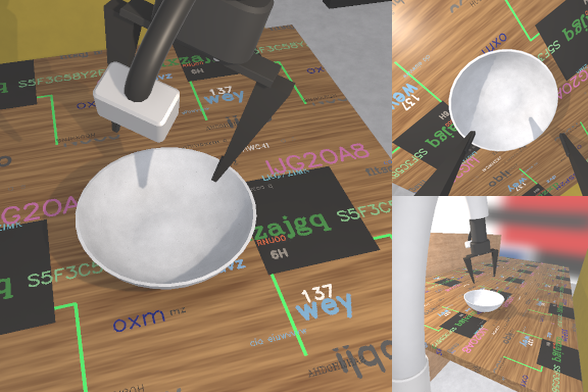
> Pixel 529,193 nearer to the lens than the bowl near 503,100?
No.
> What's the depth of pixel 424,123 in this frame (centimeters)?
27.5 centimetres.
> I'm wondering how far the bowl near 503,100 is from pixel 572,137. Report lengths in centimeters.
21.1 centimetres.
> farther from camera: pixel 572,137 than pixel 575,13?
Yes.
